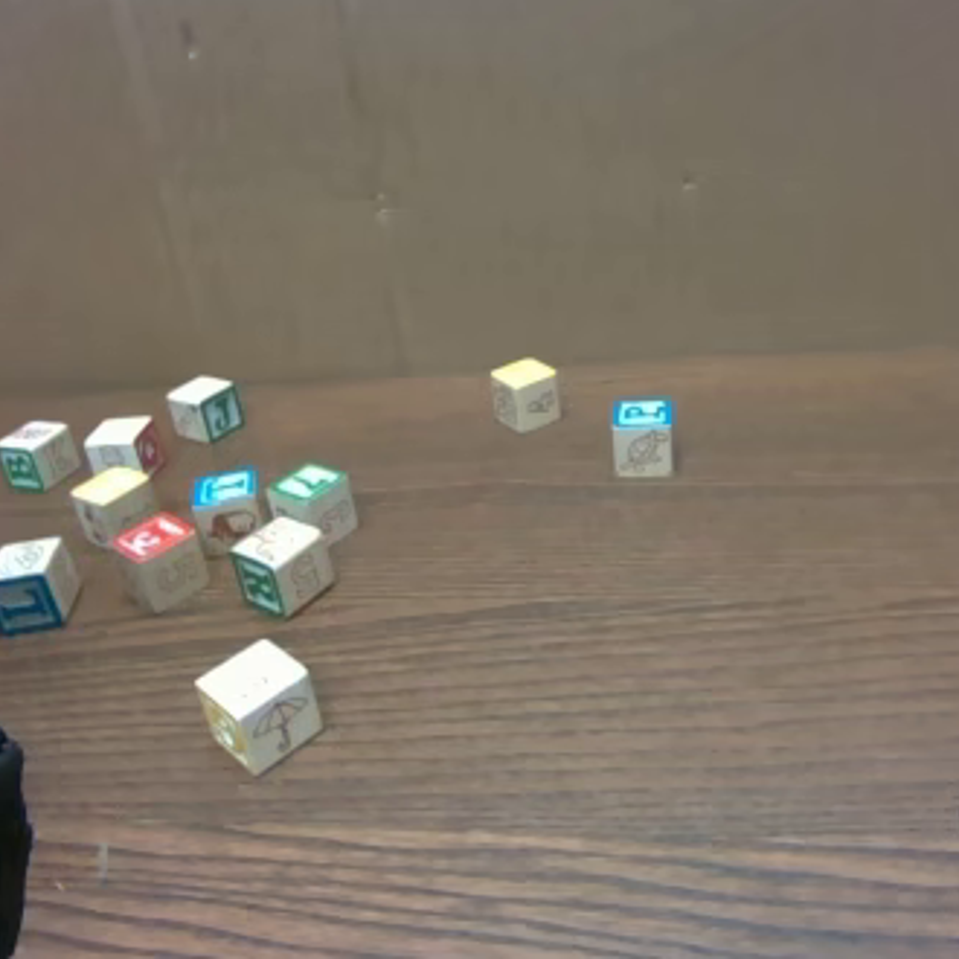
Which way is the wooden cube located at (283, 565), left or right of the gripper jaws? left
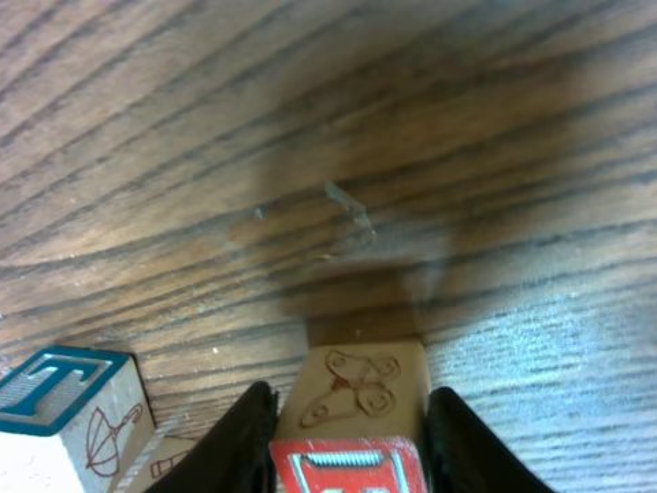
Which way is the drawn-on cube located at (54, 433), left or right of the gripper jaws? left
